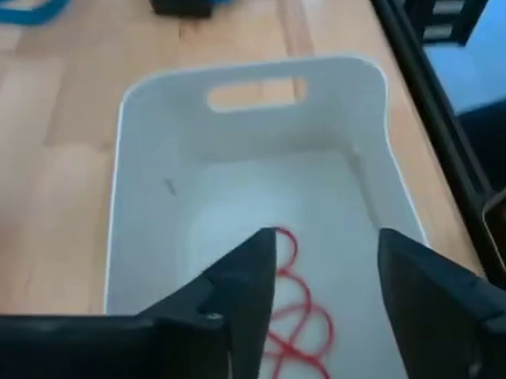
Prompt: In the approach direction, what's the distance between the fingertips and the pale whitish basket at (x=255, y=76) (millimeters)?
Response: The pale whitish basket at (x=255, y=76): 116 mm.

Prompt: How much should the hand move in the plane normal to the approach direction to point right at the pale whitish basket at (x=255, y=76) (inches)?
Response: It's 1.2 in left and 1.6 in up.

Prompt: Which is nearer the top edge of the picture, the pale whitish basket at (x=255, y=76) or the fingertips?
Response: The pale whitish basket at (x=255, y=76) is nearer the top of the picture than the fingertips.

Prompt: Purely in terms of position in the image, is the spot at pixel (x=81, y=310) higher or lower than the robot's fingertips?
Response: In the image, the spot at pixel (x=81, y=310) appears lower than the robot's fingertips.

